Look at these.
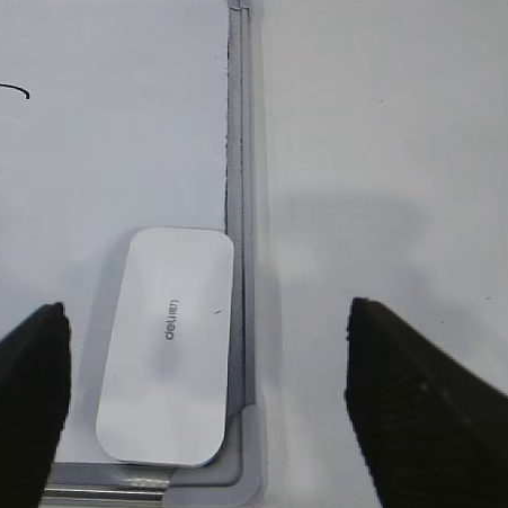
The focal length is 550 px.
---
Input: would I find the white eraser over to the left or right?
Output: left
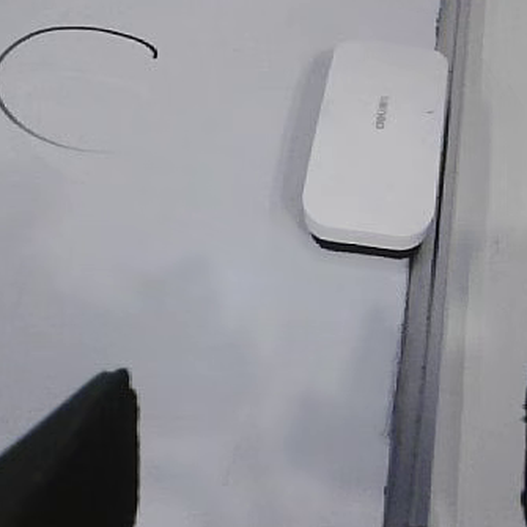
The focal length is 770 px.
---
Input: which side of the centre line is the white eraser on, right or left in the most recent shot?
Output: right
